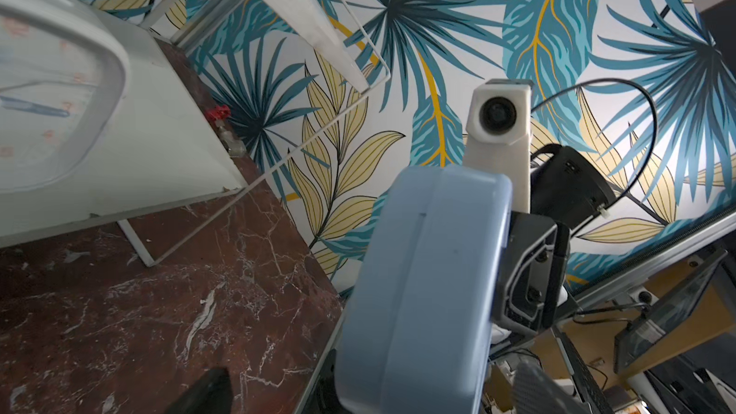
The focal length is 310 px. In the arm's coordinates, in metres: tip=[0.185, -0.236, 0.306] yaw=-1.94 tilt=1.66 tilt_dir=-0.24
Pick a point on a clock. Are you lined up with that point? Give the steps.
Clock: pixel (25, 61)
Where the gripper would land if lowered straight down: (372, 376)
Error right in the picture ≈ -0.156 m
Error up in the picture ≈ 0.064 m
Picture right, in the arm's axes = (cos(yaw), sin(yaw)) = (cos(-1.94), sin(-1.94)) = (-0.361, -0.933)
Picture up, in the arm's axes = (-sin(yaw), cos(yaw)) = (0.933, -0.361)
Move = error right * picture right + error up * picture up = -0.156 * (-0.361, -0.933) + 0.064 * (0.933, -0.361) = (0.116, 0.122) m
New position = tip + move = (0.185, -0.236) + (0.116, 0.122) = (0.301, -0.114) m
Distance to move = sqrt(0.116^2 + 0.122^2) = 0.168 m
Lined up (within 0.02 m)? 0.168 >= 0.02, so no
